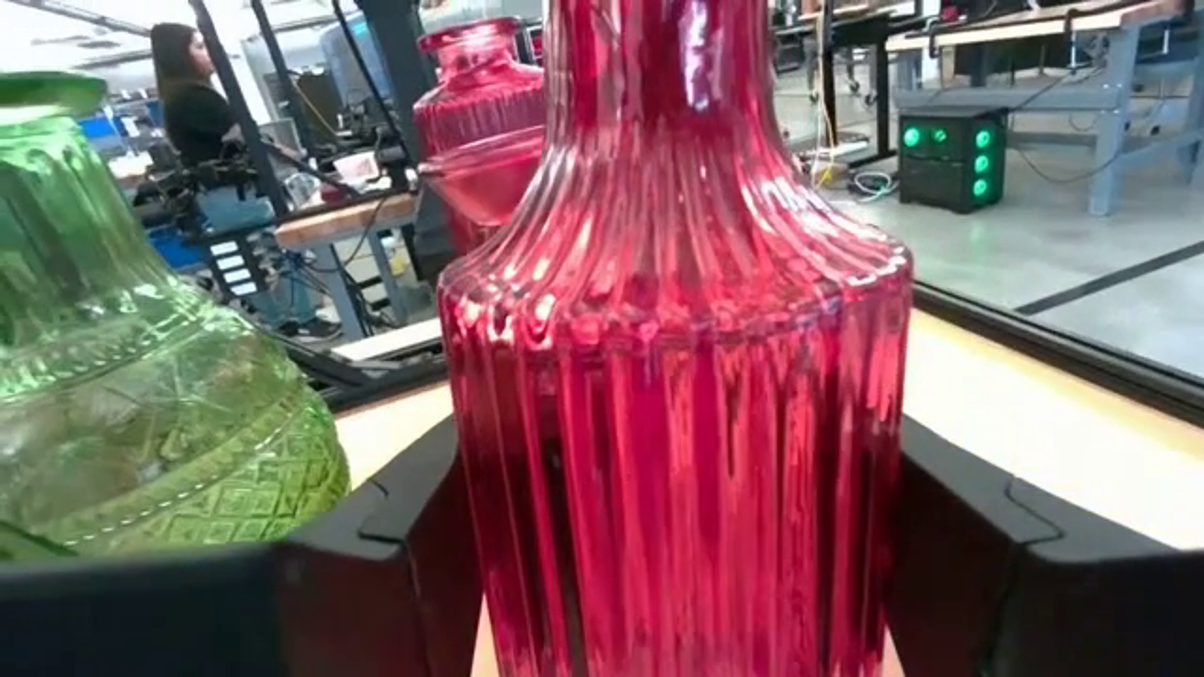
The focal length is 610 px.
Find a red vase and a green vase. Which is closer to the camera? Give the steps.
Red vase: pixel (674, 311), depth ≈ 6.4 cm
Green vase: pixel (170, 442), depth ≈ 11.9 cm
Depths: 6.4 < 11.9
Answer: red vase
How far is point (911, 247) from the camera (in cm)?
280.3
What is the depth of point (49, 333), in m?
0.116
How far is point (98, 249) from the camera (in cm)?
11.9
